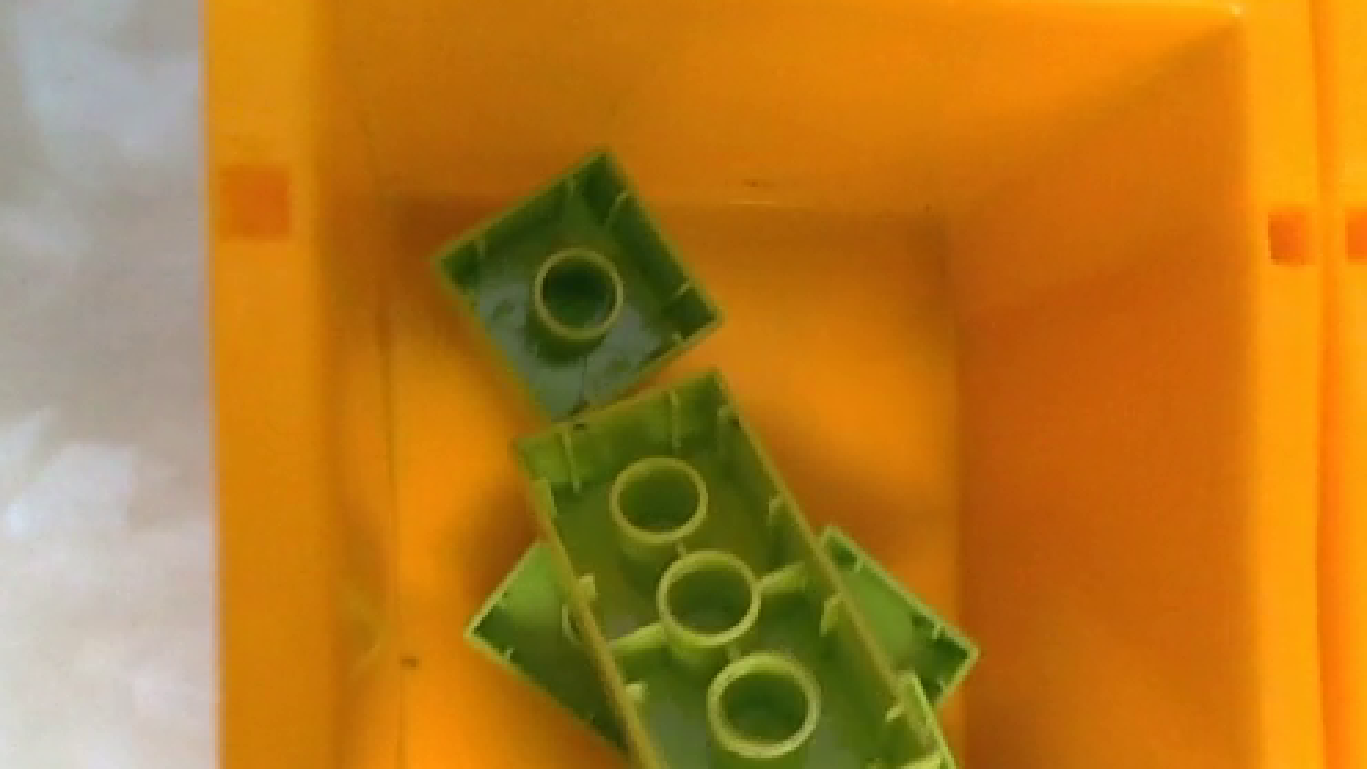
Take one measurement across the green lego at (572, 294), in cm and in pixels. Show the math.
Real size ≈ 3.0 cm
Edges: (494, 348), (661, 235)
Apparent size = √((661 − 494)² + (348 − 235)²) = 202 px
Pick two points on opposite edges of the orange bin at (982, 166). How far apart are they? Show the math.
Real size ≈ 11.6 cm
Edges: (224, 530), (1315, 517)
Apparent size = √((1315 − 224)² + (530 − 517)²) = 1091 px
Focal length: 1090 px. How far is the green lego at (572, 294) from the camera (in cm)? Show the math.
Distance from the camera = focal length × real size / apparent size = 1090 × 3.0 / 202 = 16.2 cm
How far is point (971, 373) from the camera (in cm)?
18.7
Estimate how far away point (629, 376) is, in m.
0.161
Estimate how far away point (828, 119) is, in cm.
14.7
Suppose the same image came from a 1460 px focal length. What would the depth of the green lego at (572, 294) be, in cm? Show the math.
Distance from the camera = focal length × real size / apparent size = 1460 × 3.0 / 202 = 21.7 cm
